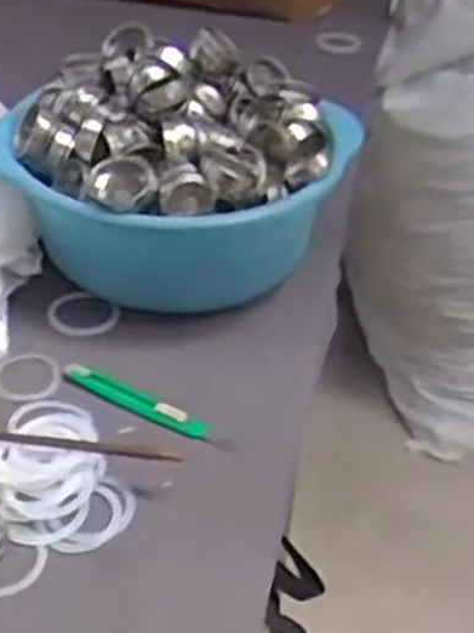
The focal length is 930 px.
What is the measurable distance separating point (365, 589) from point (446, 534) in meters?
0.22

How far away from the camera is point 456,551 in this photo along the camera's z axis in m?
1.51

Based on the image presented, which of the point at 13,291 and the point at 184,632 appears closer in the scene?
the point at 184,632

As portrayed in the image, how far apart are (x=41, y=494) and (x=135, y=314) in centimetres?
20.8

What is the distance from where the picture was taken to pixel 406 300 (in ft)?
5.26

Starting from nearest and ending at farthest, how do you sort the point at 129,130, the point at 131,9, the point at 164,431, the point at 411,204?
1. the point at 164,431
2. the point at 129,130
3. the point at 131,9
4. the point at 411,204

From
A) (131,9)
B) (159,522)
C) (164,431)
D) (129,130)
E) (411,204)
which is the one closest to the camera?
(159,522)

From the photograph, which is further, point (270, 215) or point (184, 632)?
point (270, 215)

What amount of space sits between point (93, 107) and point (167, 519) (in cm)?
34.6

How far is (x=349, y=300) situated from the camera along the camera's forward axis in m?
1.67

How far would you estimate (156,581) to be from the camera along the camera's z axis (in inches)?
22.43

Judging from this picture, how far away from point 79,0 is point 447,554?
100.6 cm

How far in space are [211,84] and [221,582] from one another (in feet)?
1.40

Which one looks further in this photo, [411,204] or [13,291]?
[411,204]

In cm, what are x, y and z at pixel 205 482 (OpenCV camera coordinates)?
(-2.2, 11.3, 63.1)

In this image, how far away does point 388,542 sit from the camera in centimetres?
150.3

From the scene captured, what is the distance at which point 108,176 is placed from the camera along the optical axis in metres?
0.71

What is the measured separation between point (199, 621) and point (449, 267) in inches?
43.67

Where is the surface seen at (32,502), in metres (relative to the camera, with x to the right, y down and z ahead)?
(-0.135, 0.122, 0.606)

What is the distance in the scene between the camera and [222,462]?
64.7cm

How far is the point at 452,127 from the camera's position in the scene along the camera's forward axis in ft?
4.57

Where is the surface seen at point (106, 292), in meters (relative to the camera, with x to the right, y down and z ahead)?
(-0.107, -0.018, 0.770)

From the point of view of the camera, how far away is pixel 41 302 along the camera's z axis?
781mm
